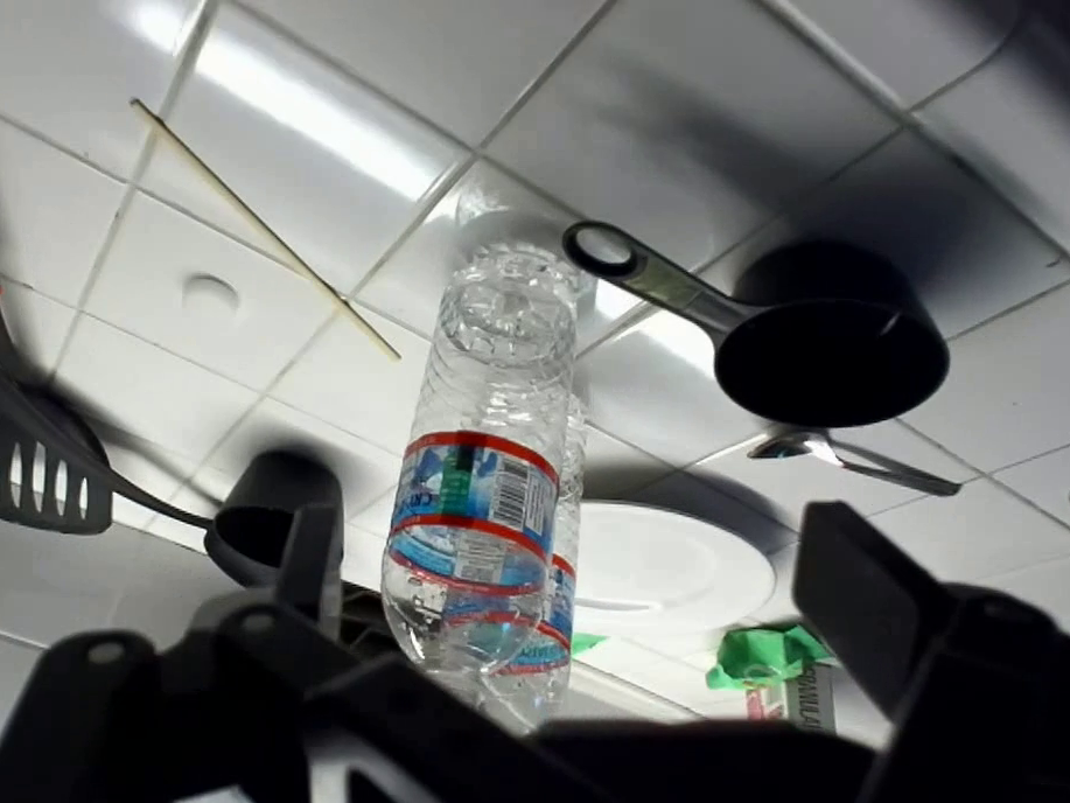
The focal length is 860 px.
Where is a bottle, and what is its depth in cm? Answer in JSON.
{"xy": [466, 561], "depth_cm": 29.7}
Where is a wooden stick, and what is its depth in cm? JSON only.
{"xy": [139, 106], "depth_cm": 34.6}
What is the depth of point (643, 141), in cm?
32.1
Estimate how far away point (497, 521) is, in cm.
30.3
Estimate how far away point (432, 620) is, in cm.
29.4
